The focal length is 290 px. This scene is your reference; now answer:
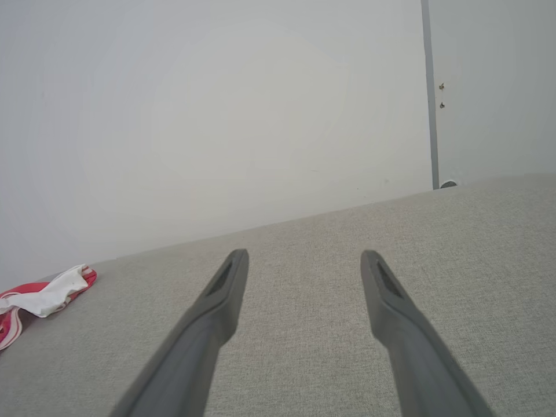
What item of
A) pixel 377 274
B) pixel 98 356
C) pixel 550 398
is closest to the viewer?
pixel 377 274

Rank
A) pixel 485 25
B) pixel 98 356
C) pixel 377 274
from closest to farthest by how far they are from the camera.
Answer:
pixel 377 274
pixel 98 356
pixel 485 25

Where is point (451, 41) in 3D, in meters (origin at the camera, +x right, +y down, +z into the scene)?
(0.351, -0.340, 0.544)

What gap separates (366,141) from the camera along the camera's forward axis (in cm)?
59.6

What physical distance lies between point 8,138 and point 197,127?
43.2 centimetres

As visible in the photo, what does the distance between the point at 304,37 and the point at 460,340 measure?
0.53 m

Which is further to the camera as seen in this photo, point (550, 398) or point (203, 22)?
point (203, 22)

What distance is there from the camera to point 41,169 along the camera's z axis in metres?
0.69

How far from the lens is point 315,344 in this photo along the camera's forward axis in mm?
243

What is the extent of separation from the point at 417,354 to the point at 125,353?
0.33m

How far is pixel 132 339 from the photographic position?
1.058 ft

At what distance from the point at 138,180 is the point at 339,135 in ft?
1.54

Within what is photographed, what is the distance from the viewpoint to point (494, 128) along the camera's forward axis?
608 mm

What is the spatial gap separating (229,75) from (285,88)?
0.11 m

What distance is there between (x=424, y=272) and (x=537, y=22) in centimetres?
60.4

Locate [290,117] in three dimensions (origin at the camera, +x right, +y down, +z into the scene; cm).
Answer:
(2.7, -18.8, 59.4)

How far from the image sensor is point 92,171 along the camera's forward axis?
685mm

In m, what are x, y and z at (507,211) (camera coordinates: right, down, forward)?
(0.280, 0.003, 0.324)

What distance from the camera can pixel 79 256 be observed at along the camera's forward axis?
2.608ft

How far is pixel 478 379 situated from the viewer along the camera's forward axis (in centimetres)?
18.0

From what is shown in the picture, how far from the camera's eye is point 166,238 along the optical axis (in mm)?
745

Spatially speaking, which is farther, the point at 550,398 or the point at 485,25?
the point at 485,25

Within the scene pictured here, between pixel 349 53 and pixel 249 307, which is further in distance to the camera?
pixel 349 53
